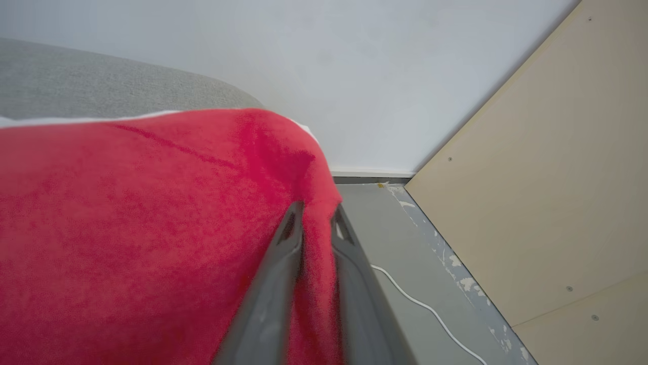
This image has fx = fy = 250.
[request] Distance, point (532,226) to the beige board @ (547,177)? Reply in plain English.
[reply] Somewhere around 13.1 centimetres.
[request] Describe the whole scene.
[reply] A gripper with two dark fingers is pinching a piece of red fabric that fills much of the left side. Behind it are a pale wall and a rounded grey surface, with a white cable on a flat grey surface to the right. Beige panels with small screw-like dots run along the right edge.
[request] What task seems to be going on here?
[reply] Picking up or handling a cloth
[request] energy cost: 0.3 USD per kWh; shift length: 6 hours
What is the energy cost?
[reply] 0.3 USD per kWh
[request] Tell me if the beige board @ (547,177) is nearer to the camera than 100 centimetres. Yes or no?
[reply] Yes
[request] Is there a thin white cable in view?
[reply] Yes, a thin white cable runs along the grey surface on the right.
